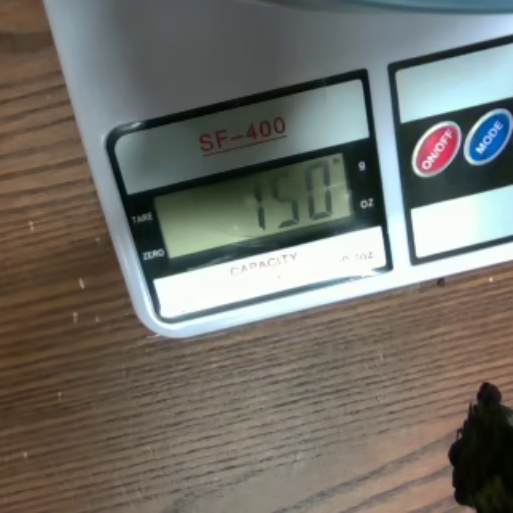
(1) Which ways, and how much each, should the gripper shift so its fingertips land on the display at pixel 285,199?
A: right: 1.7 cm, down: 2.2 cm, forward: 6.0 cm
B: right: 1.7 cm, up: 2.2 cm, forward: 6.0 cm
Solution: B
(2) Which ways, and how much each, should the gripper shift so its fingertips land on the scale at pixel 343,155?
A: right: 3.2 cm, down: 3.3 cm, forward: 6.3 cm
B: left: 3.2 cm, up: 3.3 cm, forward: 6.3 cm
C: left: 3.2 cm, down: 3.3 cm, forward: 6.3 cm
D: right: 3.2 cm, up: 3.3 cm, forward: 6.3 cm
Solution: D
